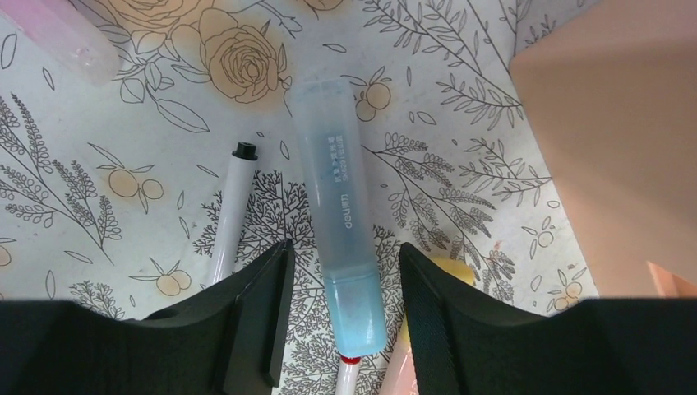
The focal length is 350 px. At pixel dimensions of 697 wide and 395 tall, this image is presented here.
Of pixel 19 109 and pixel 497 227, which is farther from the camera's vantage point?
pixel 497 227

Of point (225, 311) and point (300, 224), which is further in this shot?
point (300, 224)

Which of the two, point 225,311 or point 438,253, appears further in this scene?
point 438,253

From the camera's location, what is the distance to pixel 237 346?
7.3 centimetres

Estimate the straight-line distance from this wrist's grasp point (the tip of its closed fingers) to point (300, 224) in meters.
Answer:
0.02

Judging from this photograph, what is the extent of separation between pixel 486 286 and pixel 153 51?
0.574 feet

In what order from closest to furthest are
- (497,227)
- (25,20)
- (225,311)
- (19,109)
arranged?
(225,311) → (25,20) → (19,109) → (497,227)

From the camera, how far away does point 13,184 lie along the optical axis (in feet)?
0.44

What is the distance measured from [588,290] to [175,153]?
20.8 cm

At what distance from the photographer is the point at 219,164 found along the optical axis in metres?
0.14

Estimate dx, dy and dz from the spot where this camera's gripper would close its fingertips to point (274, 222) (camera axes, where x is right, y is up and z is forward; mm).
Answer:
(-30, 10, 2)

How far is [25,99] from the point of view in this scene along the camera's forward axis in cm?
12.6

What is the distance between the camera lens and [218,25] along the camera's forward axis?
0.12 meters

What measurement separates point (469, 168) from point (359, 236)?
58mm

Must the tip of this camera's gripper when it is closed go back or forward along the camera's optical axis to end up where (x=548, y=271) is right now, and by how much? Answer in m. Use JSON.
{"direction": "forward", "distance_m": 0.026}

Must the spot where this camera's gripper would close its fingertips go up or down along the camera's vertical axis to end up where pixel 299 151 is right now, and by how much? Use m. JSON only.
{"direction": "up", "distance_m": 0.039}

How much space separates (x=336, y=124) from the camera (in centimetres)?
12.3

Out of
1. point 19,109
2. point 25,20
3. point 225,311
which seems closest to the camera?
point 225,311

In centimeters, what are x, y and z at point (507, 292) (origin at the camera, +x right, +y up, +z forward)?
(7.9, -4.6, 17.6)

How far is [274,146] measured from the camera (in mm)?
141

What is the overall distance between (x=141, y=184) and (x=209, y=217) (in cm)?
2.9

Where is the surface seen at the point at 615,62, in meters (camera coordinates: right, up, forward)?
(0.070, 0.037, 0.092)

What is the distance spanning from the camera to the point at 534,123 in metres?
0.15

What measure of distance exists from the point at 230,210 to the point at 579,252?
16.6 cm

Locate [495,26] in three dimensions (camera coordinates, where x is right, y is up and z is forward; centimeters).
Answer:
(5.6, 6.8, 13.6)

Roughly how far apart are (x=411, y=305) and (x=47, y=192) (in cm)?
14.5

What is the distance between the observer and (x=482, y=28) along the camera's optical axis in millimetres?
136
